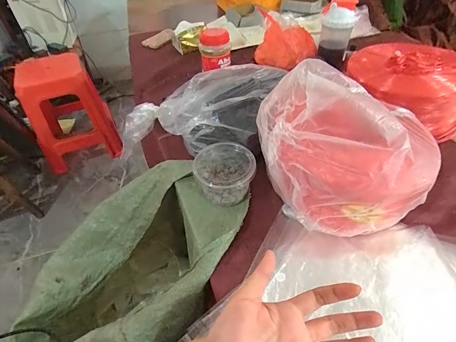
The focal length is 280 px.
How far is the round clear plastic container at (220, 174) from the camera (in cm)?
54.6
